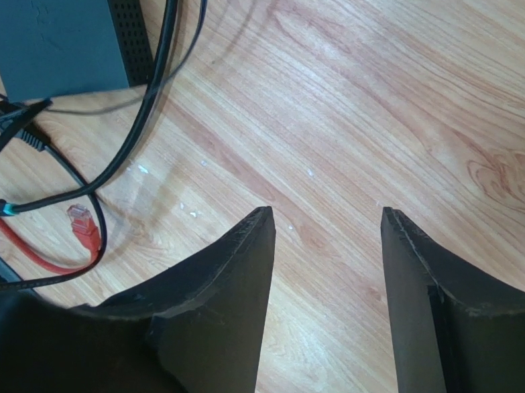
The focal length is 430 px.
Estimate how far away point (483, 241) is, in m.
0.219
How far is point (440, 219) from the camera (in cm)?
22.5
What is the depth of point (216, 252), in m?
0.101
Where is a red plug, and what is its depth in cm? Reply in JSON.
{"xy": [84, 227], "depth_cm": 34.5}
